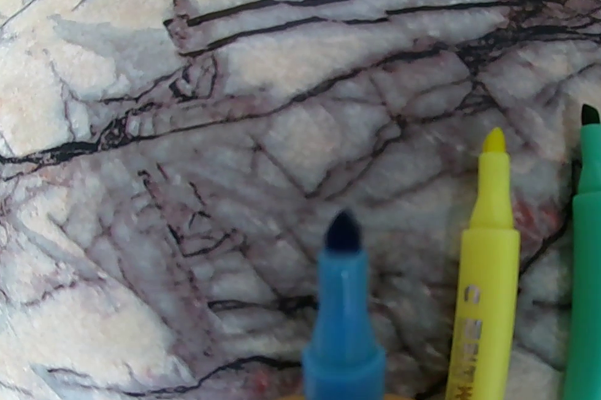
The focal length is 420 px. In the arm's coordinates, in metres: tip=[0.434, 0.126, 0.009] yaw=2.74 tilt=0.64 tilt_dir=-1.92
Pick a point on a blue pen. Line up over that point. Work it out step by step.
Blue pen: at (344, 324)
Going straight down, the gripper lands at: (355, 379)
Error right in the image ≈ -0.001 m
Error up in the image ≈ 0.020 m
Image right, in the arm's axes = (cos(yaw), sin(yaw)) = (cos(2.74), sin(2.74)) = (-0.920, 0.391)
Image up, in the arm's axes = (-sin(yaw), cos(yaw)) = (-0.391, -0.920)
Move = error right · image right + error up · image up = -0.001 · (-0.920, 0.391) + 0.020 · (-0.391, -0.920) = (-0.007, -0.019) m
New position = tip + move = (0.434, 0.126) + (-0.007, -0.019) = (0.427, 0.107) m
Distance to move = √((-0.007)² + (-0.019)²) = 0.02025 m
Lined up before moving (within 0.02 m)? 0.02025 ≥ 0.02, so no
